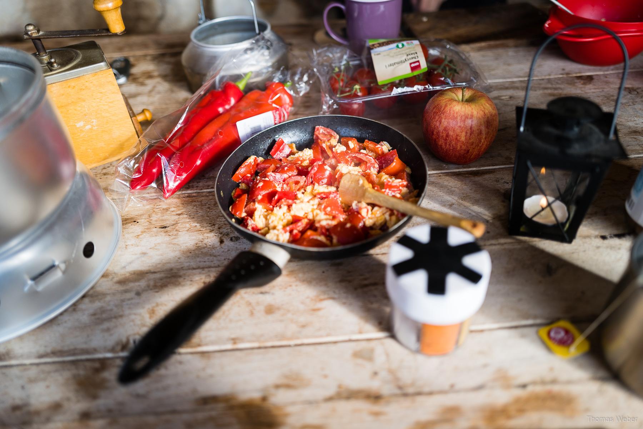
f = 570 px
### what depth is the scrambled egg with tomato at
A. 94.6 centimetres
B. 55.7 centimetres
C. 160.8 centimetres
B

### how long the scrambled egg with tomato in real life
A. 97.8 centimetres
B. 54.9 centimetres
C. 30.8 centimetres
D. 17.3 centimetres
D

